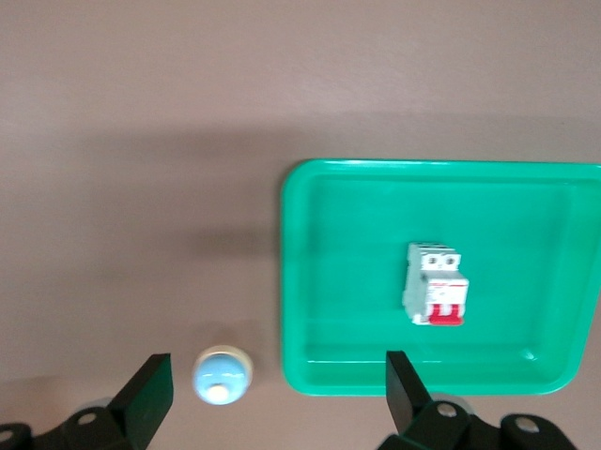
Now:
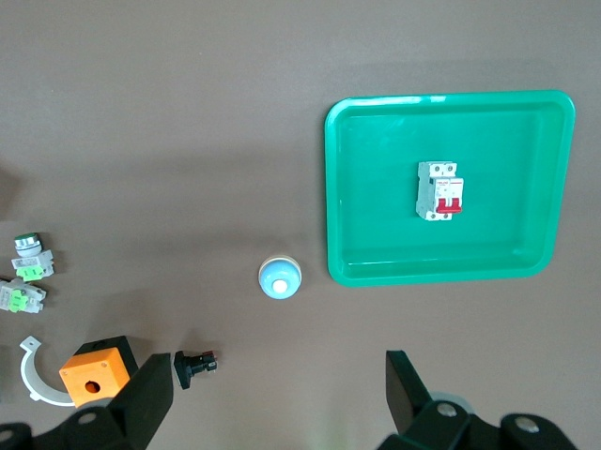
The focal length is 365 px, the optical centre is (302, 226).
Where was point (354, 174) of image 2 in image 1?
[323, 253]
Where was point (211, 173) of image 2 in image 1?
[135, 241]
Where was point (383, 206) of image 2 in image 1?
[360, 294]
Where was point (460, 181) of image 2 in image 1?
[463, 283]
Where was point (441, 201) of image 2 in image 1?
[436, 307]
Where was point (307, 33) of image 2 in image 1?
[266, 66]
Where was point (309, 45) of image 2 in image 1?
[268, 83]
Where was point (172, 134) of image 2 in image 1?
[82, 189]
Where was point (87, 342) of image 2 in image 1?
out of view
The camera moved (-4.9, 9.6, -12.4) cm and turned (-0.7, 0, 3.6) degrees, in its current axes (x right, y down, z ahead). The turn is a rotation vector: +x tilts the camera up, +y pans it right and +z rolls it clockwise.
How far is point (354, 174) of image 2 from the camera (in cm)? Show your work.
Match in image 1: (323, 253)
Lens distortion: small
Corrected for the turn = (323, 253) rotated by (0.7, 0, -3.6) degrees = (324, 247)
Parallax in y = 247 − 174 = 73 px
Pixels from centre = 247 − 226 = 21 px
Depth = (focal length × move down − pixels from centre × move ahead) ÷ parallax = (365 × 9.6 − 21 × (-12.4)) ÷ 73 = (3504 − (-260.4)) ÷ 73 = 3764.4 ÷ 73 = 51.6 cm
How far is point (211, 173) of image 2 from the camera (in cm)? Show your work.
Match in image 1: (135, 241)
Lens distortion: small
Corrected for the turn = (135, 241) rotated by (0.7, 0, -3.6) degrees = (136, 247)
Parallax in x = 136 − 211 = -75 px
Pixels from centre = 136 − 302 = -166 px
Depth = (focal length × move right − pixels from centre × move ahead) ÷ parallax = (365 × (-4.9) − (-166) × (-12.4)) ÷ (-75) = (-1788.5 − 2058.4) ÷ (-75) = -3846.9 ÷ (-75) = 51.3 cm
